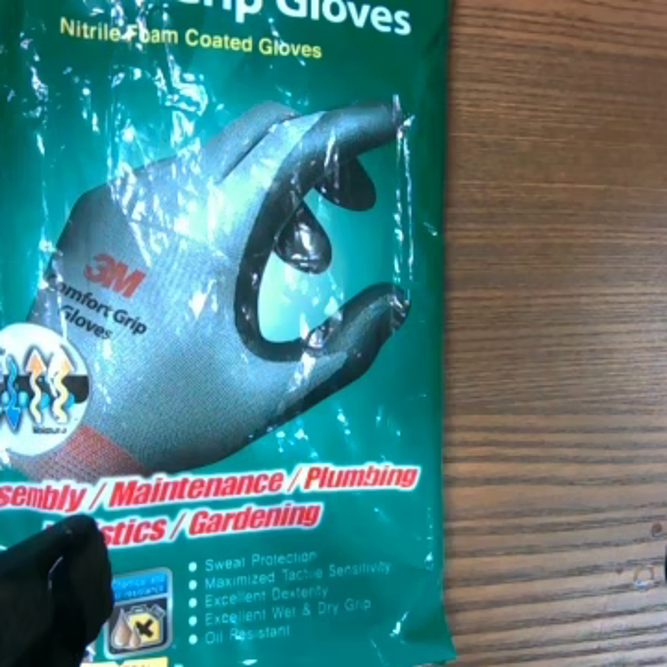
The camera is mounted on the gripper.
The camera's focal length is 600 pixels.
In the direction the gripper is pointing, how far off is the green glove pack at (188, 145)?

8.8 centimetres

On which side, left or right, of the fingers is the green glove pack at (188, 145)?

left

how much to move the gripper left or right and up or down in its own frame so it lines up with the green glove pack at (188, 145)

5.3 centimetres to the left and 4.8 centimetres up

